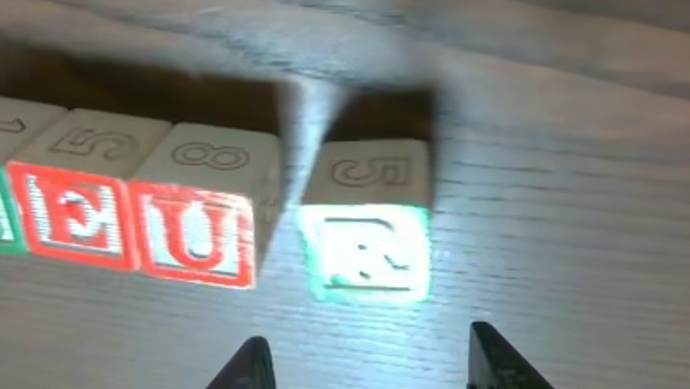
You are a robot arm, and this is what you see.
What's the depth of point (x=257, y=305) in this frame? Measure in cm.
Its depth is about 19.1cm.
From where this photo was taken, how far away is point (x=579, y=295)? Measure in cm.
I'd say 17.0cm.
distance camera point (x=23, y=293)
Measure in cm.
20.5cm or so.
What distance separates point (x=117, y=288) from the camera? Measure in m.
Around 0.196m.
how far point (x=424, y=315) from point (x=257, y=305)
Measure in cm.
roughly 5.6cm
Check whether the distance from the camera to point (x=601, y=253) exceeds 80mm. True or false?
True.
